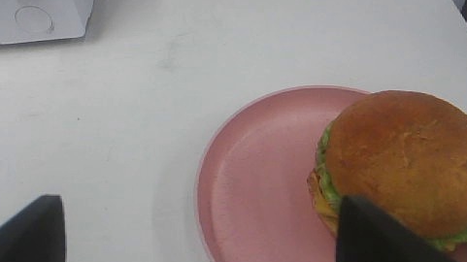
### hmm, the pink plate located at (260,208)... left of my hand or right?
For alignment with the pink plate located at (260,208), the direction of travel is right.

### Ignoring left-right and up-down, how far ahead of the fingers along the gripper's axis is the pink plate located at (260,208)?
The gripper's remaining advance to be level with the pink plate located at (260,208) is 22.5 centimeters.

